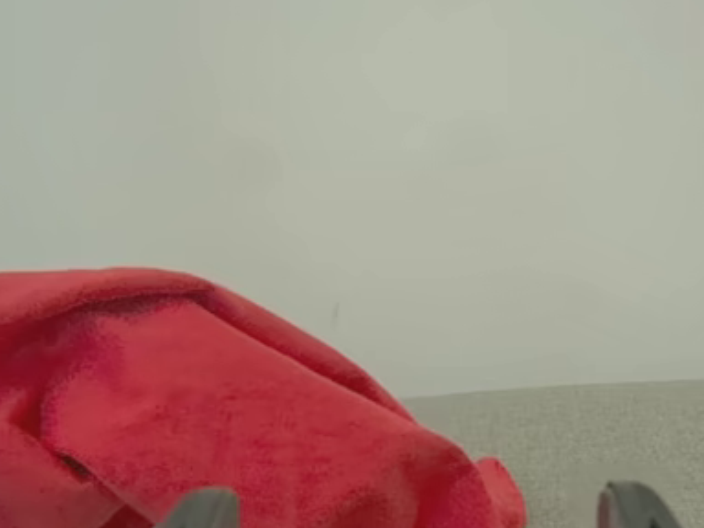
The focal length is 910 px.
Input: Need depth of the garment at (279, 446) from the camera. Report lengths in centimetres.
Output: 21.8
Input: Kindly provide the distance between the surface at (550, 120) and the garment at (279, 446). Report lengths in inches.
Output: 18.3
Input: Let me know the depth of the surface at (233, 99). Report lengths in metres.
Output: 0.671
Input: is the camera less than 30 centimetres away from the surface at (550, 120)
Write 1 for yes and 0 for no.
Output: 0
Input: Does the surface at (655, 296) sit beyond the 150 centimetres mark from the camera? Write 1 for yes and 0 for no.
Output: 0
